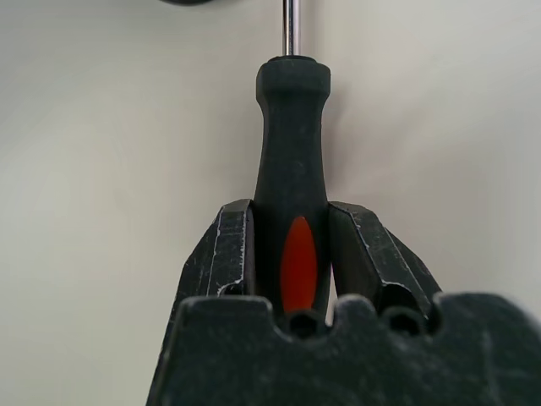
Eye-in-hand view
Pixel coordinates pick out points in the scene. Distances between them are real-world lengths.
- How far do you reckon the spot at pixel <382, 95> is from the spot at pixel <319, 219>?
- 0.046 m
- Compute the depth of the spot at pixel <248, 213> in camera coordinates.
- 0.088 m
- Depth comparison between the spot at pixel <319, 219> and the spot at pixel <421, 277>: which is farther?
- the spot at pixel <319, 219>
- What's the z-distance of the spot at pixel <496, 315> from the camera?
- 0.060 m
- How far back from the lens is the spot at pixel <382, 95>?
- 0.106 m
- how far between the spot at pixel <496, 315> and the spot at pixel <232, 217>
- 0.058 m
